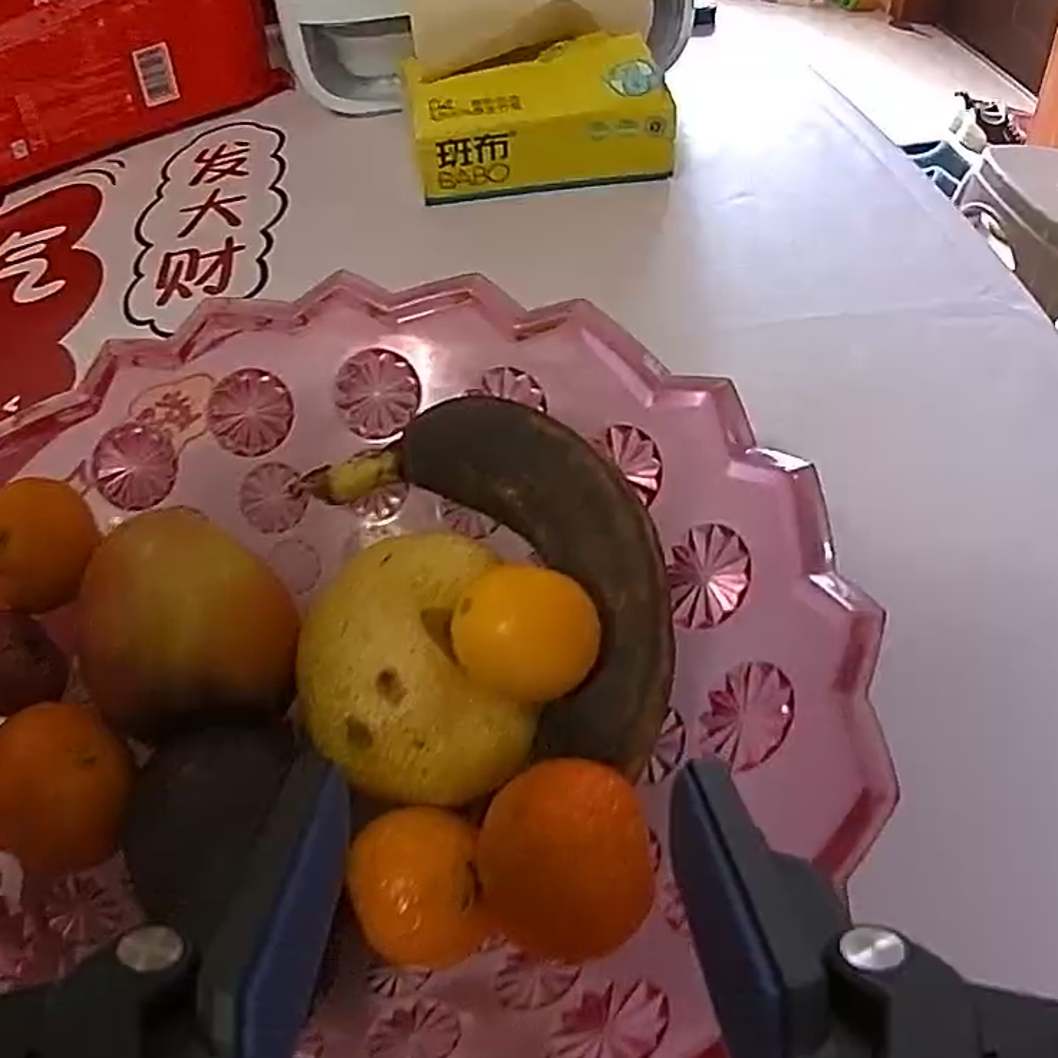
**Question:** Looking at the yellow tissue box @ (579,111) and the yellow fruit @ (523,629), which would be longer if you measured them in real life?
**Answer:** The yellow tissue box.

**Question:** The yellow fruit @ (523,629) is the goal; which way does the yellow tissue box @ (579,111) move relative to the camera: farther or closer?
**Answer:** Closer.

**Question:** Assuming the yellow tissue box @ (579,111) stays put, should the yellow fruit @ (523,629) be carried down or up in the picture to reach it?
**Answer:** Up.

